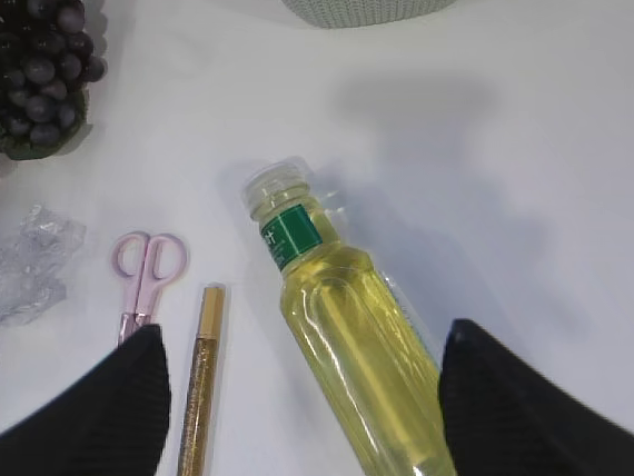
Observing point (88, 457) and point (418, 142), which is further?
point (418, 142)

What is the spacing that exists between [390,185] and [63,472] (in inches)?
11.89

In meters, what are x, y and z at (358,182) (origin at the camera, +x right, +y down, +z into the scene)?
(0.027, -0.036, 0.359)

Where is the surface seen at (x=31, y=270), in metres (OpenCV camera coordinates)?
(-0.199, 0.023, 0.381)

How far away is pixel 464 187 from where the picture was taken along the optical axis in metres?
0.35

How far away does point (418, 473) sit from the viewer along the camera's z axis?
0.892ft

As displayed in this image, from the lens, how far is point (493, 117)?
0.35 m

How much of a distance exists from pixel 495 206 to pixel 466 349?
25.5 centimetres

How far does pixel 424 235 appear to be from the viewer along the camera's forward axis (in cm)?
34.6

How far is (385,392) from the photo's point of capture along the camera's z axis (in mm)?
282

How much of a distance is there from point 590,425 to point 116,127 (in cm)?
38.2

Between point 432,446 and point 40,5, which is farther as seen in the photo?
point 40,5

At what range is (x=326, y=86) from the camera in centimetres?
37.6

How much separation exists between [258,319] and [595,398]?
0.20 m

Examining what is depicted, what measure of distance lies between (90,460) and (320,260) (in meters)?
0.22

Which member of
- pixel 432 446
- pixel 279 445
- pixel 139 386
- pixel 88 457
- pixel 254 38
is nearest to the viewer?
pixel 88 457

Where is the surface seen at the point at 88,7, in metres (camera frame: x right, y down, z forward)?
(-0.178, -0.180, 0.420)

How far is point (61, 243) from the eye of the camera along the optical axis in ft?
1.26

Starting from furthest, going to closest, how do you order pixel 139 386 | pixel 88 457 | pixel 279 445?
pixel 279 445 > pixel 139 386 > pixel 88 457

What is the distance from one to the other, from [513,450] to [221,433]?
0.28m

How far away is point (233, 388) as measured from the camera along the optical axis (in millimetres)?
347

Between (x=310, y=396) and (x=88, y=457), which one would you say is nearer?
(x=88, y=457)

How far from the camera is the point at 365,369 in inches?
11.21
